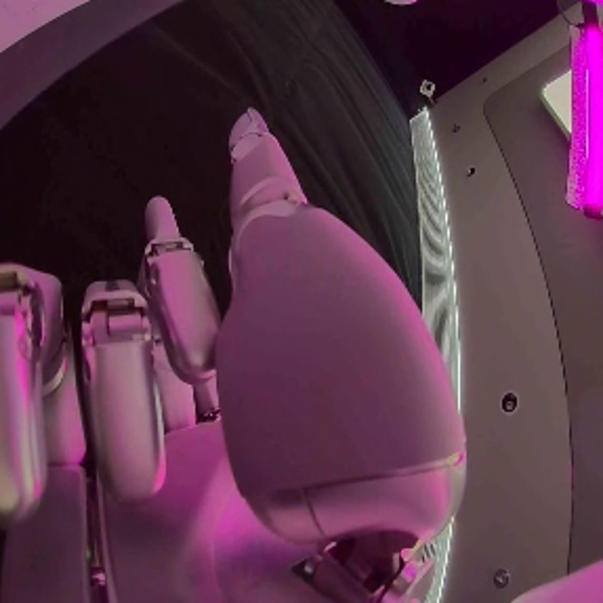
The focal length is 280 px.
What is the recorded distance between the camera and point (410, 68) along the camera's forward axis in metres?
2.497

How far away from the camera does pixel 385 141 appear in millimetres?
1864

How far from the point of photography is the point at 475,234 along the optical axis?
5.542 feet

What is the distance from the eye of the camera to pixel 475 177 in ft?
6.153

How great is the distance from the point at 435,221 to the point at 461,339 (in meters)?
0.783

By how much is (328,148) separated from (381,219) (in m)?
0.450

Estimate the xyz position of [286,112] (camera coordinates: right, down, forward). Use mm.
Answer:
(-38, -569, 969)

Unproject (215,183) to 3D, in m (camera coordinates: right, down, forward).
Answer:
(-0.204, -0.228, 0.633)

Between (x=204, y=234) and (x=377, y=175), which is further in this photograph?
(x=377, y=175)

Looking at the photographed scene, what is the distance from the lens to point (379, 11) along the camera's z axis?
7.038ft

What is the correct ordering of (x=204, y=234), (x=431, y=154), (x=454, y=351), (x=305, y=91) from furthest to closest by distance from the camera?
(x=431, y=154)
(x=454, y=351)
(x=305, y=91)
(x=204, y=234)

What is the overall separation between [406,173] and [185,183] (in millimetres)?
1966

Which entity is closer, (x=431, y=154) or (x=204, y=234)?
(x=204, y=234)

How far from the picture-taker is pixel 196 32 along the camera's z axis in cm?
65.1

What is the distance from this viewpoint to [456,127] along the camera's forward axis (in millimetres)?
2267

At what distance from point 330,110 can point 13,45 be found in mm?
1381

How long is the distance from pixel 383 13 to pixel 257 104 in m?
2.374

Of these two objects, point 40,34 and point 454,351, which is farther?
point 454,351

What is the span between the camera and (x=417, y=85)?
2.613 m

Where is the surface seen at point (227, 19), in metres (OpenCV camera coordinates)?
(-0.230, -0.814, 0.785)

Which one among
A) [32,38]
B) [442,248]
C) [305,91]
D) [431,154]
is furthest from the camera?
[431,154]

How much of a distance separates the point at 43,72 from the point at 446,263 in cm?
196.8

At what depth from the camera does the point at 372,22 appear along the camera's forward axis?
222.3 centimetres
